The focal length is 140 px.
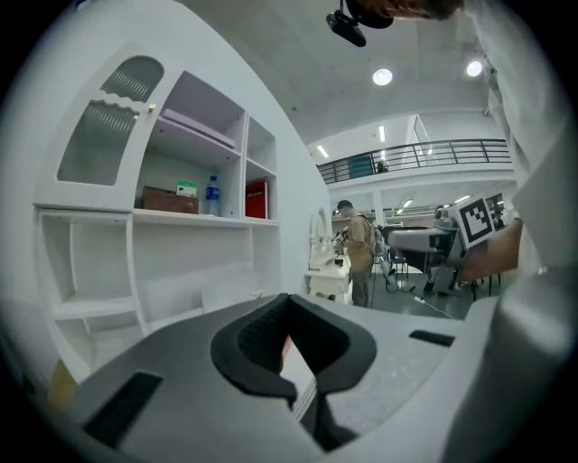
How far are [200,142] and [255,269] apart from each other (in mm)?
827

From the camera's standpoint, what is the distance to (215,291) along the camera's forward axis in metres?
0.648

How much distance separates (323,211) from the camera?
2.070 m

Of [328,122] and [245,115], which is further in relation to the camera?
[328,122]

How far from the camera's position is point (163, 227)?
513 mm

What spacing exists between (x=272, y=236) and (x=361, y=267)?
1.124m

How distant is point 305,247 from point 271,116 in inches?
61.81

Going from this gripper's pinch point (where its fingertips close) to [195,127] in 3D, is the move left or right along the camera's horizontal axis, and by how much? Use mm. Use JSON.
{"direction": "left", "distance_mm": 356}

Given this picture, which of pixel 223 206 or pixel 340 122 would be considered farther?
pixel 340 122

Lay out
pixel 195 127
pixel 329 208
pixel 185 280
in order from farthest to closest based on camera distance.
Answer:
pixel 329 208
pixel 185 280
pixel 195 127

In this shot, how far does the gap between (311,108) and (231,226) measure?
5.555m

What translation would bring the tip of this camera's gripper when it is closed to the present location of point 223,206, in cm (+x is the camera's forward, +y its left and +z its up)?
(53.1, 33.2, 16.5)

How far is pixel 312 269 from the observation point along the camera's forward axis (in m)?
1.607

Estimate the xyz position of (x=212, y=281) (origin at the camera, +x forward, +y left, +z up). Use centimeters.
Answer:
(71.0, 44.2, -31.1)

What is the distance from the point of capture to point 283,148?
138.7cm

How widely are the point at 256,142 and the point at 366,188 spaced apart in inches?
154.89

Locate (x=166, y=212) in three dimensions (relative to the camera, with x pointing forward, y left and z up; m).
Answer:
(0.327, 0.365, 0.050)

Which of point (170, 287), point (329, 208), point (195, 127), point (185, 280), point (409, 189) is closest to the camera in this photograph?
point (195, 127)

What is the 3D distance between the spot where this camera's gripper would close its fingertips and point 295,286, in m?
1.350

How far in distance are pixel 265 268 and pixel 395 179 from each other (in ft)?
14.580

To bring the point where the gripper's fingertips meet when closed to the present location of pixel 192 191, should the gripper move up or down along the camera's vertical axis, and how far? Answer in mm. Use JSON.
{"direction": "up", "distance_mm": 197}

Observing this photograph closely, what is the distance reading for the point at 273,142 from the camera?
87.2cm

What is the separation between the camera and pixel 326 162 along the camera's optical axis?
4.837 meters

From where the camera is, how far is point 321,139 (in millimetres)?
4494

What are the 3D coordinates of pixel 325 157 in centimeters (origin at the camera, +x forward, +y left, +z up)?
(482.5, -145.5, 275.3)

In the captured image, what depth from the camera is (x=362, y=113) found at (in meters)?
3.499

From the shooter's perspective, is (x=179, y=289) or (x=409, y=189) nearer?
(x=179, y=289)
